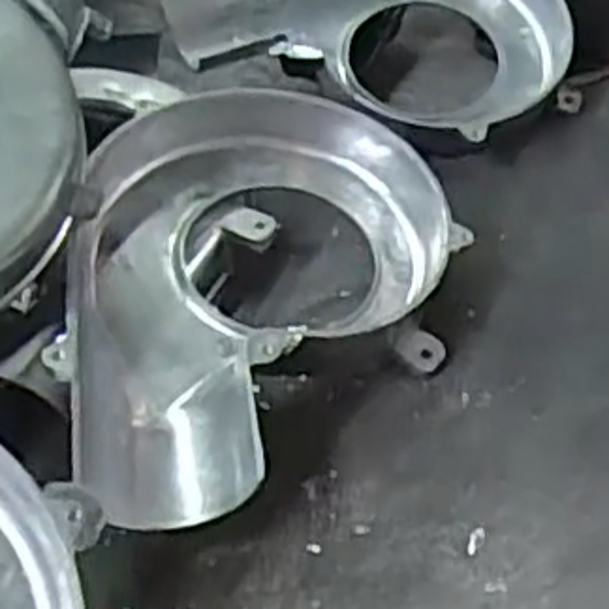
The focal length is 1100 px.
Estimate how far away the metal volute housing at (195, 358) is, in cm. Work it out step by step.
Endpoints: (226, 88), (223, 515)
True size ≈ 17.2 cm
Size in the image = √((226 - 223)² + (515 - 88)²) = 427 px
Distance = focal length · true size / size in the image = 1100 · 17.2 / 427 = 44.3 cm
